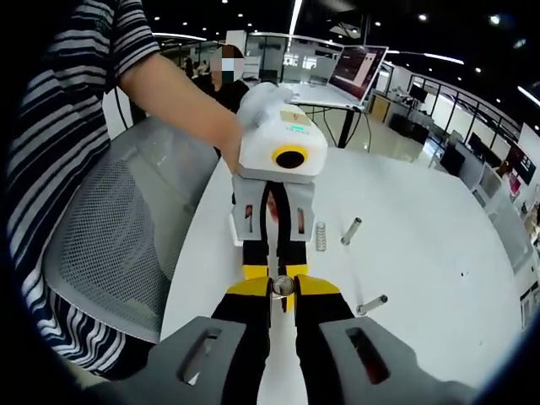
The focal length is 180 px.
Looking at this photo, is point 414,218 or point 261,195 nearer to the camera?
point 261,195

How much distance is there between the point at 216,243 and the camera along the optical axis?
0.866ft

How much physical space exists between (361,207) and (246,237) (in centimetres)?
29.0

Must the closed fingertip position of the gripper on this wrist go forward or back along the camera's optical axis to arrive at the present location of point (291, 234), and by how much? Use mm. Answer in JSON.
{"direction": "forward", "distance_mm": 42}

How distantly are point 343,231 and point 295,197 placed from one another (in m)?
0.171

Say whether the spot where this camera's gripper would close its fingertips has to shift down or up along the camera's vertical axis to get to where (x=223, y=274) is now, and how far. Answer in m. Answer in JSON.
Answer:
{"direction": "down", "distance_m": 0.042}

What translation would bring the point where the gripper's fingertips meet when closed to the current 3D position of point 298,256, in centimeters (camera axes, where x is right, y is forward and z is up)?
(1.7, 3.7, 0.8)

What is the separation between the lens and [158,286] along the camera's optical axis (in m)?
0.205

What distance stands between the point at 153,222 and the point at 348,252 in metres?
0.329

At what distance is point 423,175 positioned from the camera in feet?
1.724

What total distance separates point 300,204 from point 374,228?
221 millimetres

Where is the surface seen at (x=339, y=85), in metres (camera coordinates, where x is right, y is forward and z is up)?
(0.256, 0.585, 0.464)

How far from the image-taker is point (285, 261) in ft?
0.518

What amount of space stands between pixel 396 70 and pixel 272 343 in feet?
21.348

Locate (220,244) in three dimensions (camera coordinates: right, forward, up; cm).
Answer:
(-8.7, 26.5, -6.9)

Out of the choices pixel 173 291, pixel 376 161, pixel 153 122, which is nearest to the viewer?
pixel 173 291

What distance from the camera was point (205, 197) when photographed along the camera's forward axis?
1.107 feet

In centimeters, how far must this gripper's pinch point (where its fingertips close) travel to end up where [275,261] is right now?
13.0

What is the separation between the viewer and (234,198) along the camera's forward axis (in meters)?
0.165

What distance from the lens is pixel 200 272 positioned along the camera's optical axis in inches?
8.85

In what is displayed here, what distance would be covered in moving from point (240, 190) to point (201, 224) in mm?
163

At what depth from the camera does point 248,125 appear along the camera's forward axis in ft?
0.463

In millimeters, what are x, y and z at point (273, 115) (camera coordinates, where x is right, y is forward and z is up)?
(-2, 125, 65)

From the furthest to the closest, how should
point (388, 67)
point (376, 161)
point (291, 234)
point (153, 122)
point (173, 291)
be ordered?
point (388, 67) → point (376, 161) → point (153, 122) → point (173, 291) → point (291, 234)

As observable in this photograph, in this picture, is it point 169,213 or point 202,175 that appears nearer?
point 169,213

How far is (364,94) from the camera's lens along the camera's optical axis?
43.9cm
